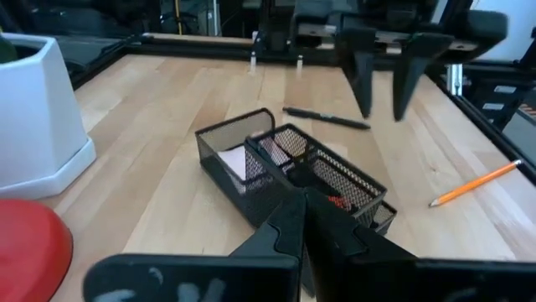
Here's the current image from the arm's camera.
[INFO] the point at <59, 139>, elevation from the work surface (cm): 5.7
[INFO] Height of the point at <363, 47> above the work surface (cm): 15.9
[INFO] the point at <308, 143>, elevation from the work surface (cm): 9.3
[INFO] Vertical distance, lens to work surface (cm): 23.3
